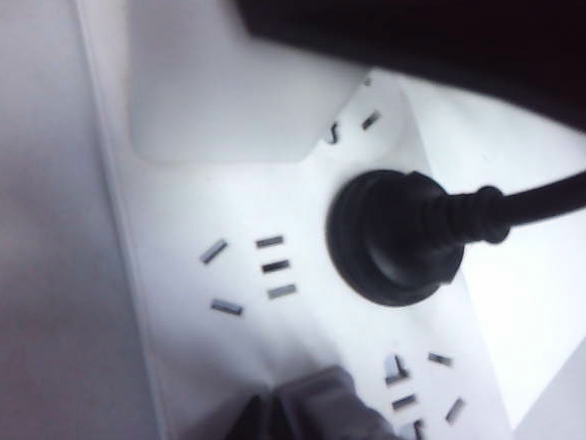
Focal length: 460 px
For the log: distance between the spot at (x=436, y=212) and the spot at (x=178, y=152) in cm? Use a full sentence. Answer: In the real scene, the spot at (x=436, y=212) and the spot at (x=178, y=152) are separated by 6.0 cm, point to point.
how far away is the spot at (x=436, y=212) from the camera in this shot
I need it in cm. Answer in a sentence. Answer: The distance from the camera to the spot at (x=436, y=212) comes out to 10.2 cm.
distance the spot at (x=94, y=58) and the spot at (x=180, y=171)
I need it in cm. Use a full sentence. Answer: Taking depth into account, the spot at (x=94, y=58) and the spot at (x=180, y=171) are 3.6 cm apart.
